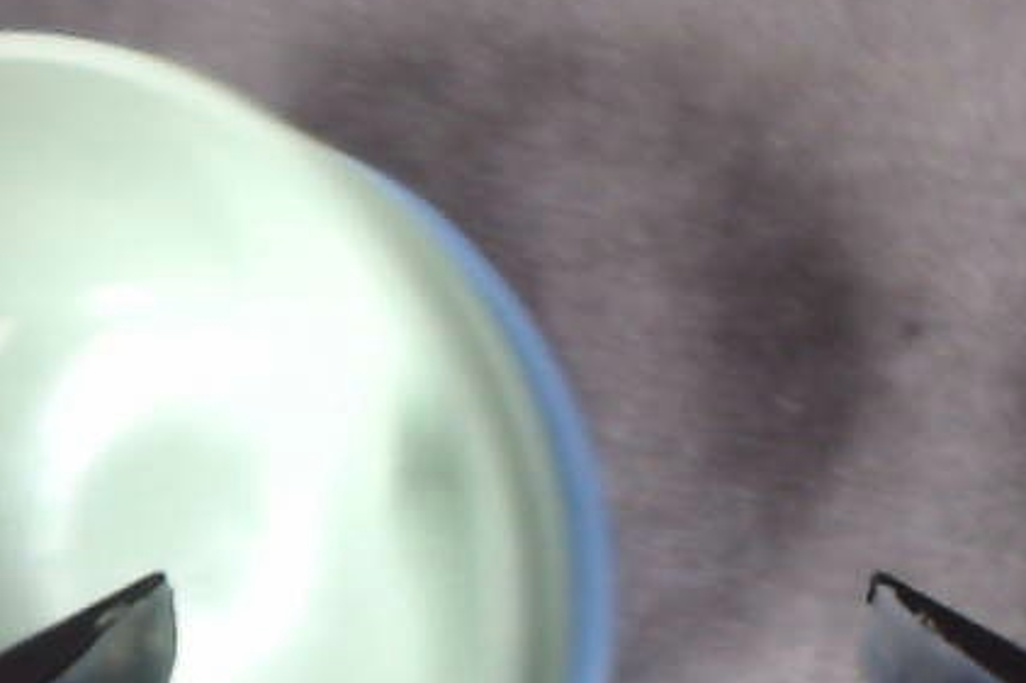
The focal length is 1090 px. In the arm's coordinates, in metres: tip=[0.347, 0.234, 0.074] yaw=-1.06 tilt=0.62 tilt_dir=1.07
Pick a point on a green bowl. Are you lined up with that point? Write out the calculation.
Green bowl: at (20, 370)
Spot straight below the gripper: (551, 598)
Offset right in the image ≈ -0.096 m
Offset up in the image ≈ 0.035 m
Image right, in the arm's axes = (cos(yaw), sin(yaw)) = (cos(-1.06), sin(-1.06)) = (0.489, -0.872)
Image up, in the arm's axes = (-sin(yaw), cos(yaw)) = (0.872, 0.489)
Move = offset right × image right + offset up × image up = -0.096 × (0.489, -0.872) + 0.035 × (0.872, 0.489) = (-0.016, 0.101) m
Target = tip + move = (0.347, 0.234) + (-0.016, 0.101) = (0.331, 0.335) m
Length of the move = √((-0.016)² + 0.101²) = 0.102 m
Lined up (within 0.02 m)? 0.102 ≥ 0.02, so no
